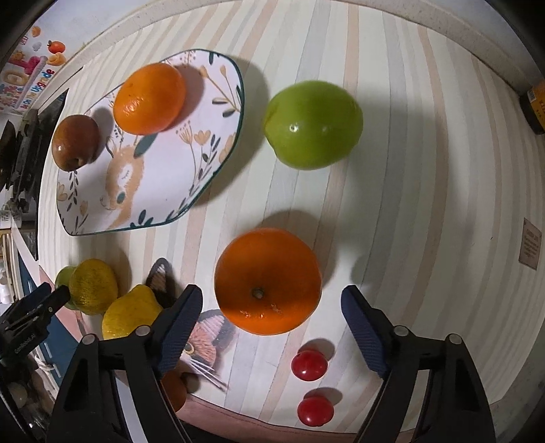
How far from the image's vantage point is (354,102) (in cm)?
9.3

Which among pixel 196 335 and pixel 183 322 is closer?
pixel 183 322

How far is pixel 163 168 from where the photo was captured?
151 millimetres

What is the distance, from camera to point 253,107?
0.471 ft

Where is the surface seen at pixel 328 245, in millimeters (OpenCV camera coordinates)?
(39, 10, 139)

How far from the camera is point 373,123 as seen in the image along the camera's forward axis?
12.8 cm

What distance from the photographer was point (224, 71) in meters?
0.12

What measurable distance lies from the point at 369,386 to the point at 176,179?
24.0cm

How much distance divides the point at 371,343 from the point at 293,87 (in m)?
0.13

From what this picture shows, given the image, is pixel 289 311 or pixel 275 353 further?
pixel 275 353

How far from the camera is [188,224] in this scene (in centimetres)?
15.7

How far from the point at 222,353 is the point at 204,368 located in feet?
0.11

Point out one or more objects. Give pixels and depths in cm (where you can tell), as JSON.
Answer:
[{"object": "brown apple", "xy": [75, 142]}, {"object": "rabbit-patterned plate", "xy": [163, 178], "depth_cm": 15.1}, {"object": "striped tablecloth", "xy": [408, 204], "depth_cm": 12.7}, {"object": "large orange", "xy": [267, 280], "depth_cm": 9.9}]

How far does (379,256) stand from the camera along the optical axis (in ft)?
0.43

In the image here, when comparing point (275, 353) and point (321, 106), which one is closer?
point (321, 106)

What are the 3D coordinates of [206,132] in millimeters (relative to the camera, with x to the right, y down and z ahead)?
(-48, -74, 141)

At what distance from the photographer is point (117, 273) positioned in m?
0.18

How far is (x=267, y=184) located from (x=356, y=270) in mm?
86
